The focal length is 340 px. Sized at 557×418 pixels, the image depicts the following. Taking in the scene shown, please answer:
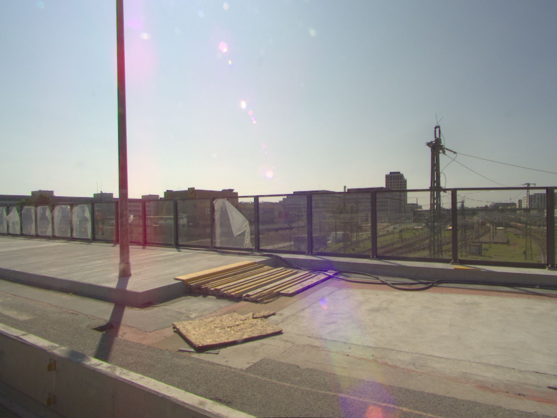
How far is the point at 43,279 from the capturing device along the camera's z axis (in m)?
8.28

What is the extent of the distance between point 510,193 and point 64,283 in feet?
34.3

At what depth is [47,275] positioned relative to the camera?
27.2 feet

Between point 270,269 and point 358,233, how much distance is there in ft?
8.93

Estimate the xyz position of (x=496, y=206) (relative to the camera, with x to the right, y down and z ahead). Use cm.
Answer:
(526, -6, 806)

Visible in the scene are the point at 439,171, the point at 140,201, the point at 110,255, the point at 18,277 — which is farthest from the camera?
the point at 439,171

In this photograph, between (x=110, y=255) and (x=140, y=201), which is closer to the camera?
(x=110, y=255)

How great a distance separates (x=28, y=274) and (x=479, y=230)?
36.6 feet

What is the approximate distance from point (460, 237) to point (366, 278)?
2.58 metres

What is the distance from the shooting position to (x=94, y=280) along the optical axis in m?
7.47

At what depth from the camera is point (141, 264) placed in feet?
30.9

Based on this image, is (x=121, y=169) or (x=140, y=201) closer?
(x=121, y=169)

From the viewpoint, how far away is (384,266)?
8.43 meters

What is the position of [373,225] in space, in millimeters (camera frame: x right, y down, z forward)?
(2610, 434, 9250)

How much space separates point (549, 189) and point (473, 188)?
1.56m

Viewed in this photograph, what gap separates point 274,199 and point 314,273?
3158 millimetres

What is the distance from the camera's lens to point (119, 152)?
7.84 m

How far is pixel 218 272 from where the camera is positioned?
314 inches

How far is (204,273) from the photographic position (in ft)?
25.4

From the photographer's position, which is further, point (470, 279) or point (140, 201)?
point (140, 201)

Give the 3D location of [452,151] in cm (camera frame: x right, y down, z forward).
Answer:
(994, -313, 1918)

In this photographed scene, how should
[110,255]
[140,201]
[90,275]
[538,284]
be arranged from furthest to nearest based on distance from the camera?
[140,201], [110,255], [90,275], [538,284]

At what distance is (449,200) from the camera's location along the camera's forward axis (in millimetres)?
8420
